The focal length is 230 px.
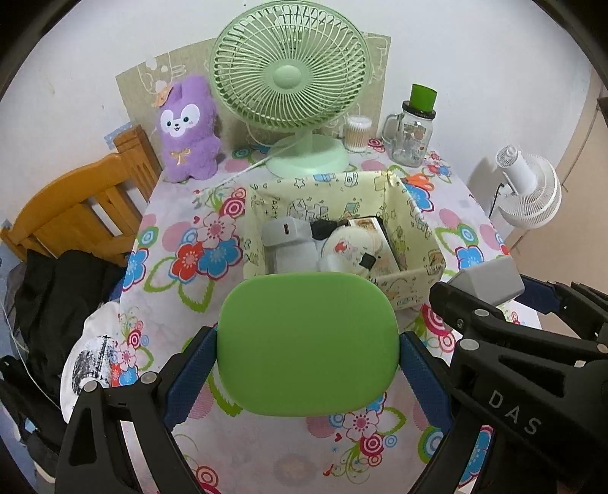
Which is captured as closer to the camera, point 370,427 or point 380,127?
point 370,427

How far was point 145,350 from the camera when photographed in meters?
0.252

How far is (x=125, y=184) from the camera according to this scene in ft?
1.524

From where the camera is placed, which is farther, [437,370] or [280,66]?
[280,66]

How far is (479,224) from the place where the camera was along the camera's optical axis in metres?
0.367

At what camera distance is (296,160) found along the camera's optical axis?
42.2 cm

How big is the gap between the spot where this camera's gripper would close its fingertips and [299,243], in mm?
172

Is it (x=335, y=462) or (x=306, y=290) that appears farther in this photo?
(x=335, y=462)

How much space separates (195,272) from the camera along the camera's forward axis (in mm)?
319

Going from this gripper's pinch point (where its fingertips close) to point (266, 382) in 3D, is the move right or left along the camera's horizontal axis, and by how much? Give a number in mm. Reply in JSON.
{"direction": "left", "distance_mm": 18}

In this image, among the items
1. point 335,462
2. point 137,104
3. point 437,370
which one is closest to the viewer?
point 437,370

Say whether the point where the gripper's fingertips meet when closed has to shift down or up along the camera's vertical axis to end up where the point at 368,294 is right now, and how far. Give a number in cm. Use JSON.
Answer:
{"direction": "up", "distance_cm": 2.0}

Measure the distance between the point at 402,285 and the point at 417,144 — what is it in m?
0.357

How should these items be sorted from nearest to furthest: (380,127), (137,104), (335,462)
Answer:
(335,462)
(137,104)
(380,127)

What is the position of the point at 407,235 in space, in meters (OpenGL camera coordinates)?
(0.123, 0.036, -0.266)

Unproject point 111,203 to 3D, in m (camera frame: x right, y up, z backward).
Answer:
(-0.554, 0.175, -0.476)

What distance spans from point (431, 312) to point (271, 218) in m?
0.255

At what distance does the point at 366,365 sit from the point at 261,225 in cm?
22.1

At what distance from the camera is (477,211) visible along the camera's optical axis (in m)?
0.388

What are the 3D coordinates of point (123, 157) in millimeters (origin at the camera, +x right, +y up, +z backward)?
(-427, 251, -375)

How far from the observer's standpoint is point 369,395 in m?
0.095

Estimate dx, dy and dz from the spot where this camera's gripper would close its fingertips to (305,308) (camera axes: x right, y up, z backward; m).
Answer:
(0.000, 0.014, 0.020)

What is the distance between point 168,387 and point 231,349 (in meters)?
0.042

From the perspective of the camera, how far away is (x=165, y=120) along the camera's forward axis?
0.333 meters

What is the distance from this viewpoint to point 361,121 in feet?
1.402

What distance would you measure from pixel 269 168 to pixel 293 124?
5.79 inches

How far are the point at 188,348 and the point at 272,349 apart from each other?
0.127ft
